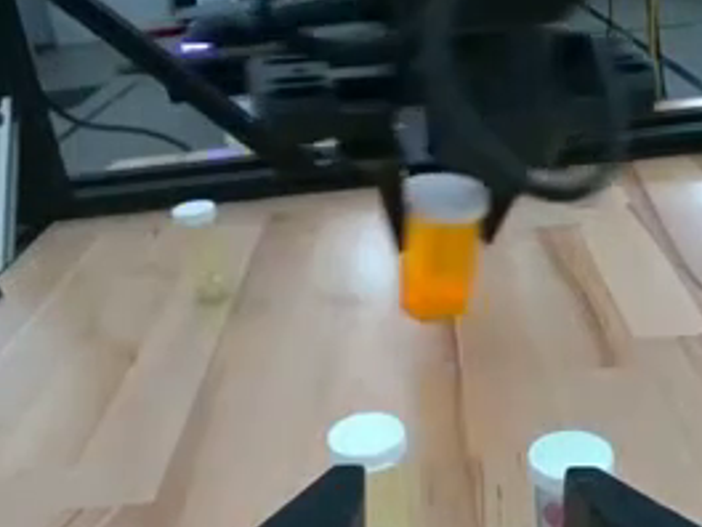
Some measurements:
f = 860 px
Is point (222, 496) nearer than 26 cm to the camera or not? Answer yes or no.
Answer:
No
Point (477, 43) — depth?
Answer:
About 30.3 cm
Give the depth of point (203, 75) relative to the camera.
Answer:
About 70.2 cm
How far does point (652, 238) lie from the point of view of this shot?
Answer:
About 55.5 cm
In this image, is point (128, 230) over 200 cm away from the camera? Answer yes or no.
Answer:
No
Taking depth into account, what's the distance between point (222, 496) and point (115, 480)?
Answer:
About 5.5 cm
